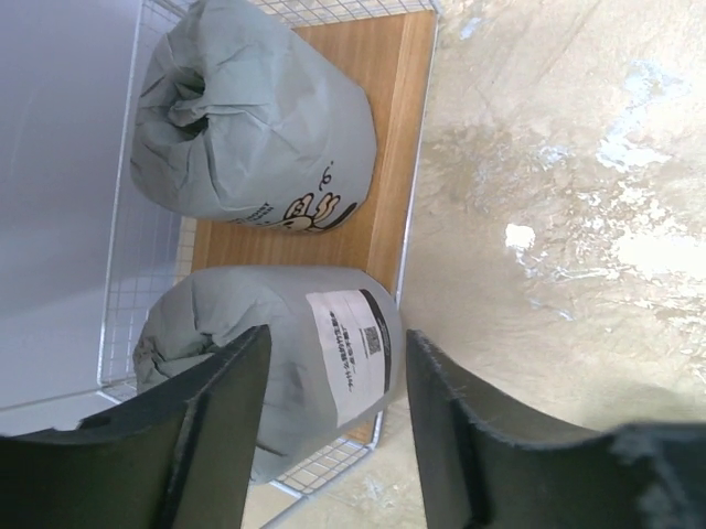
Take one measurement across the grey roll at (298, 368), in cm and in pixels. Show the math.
Actual size ≈ 11.6 cm
Edge pixels: (185, 279), (364, 420)
Size in pixels = √((364 - 185)² + (420 - 279)²) = 228 px
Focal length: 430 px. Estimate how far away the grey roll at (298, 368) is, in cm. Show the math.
Distance from the camera = focal length · actual size / size in pixels = 430 · 11.6 / 228 = 21.9 cm
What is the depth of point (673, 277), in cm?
22.1
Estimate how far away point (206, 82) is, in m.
0.191
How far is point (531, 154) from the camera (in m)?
0.256
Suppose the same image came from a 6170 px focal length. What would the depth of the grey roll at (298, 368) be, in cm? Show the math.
Distance from the camera = focal length · actual size / size in pixels = 6170 · 11.6 / 228 = 313.9 cm
